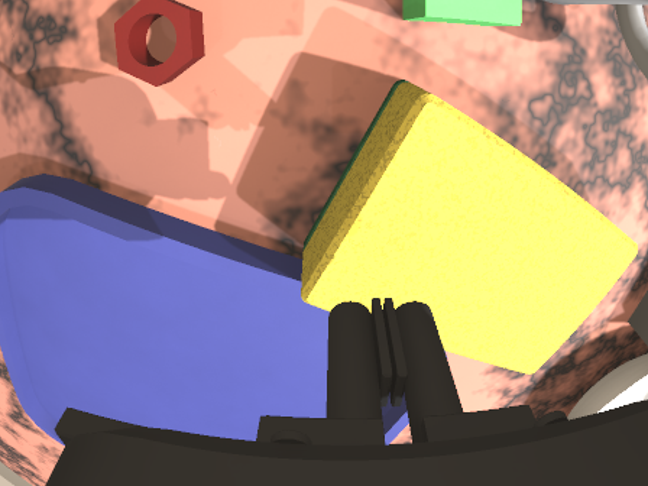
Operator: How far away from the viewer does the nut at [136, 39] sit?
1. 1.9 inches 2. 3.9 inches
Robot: 2
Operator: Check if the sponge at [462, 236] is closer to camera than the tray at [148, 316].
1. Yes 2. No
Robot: 1
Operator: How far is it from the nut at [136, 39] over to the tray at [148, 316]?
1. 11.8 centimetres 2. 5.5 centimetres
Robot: 1
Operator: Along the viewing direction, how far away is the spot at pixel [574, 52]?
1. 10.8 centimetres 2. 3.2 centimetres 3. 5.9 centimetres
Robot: 1
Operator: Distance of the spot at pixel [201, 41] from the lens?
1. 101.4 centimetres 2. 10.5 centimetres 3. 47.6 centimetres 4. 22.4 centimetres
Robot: 2
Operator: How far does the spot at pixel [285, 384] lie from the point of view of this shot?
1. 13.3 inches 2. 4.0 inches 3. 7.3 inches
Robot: 3
